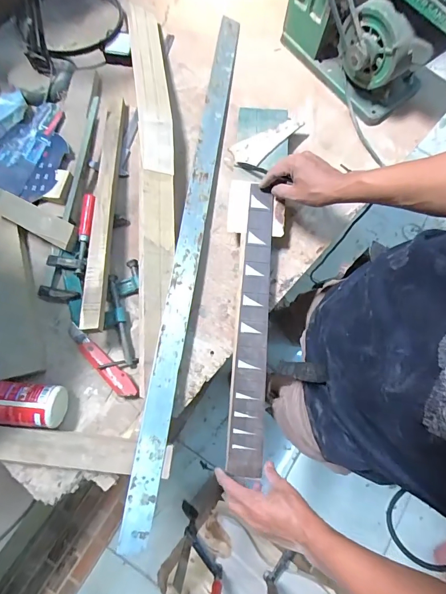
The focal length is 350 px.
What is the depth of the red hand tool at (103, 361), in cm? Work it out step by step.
Edge pixels: (69, 330), (136, 398)
Real size across the view: about 16.9 cm
Apparent size = sqrt((136 - 69)^2 + (398 - 330)^2) = 95 px
Distance = focal length * real size / apparent size = 350 * 16.9 / 95 = 62.3 cm
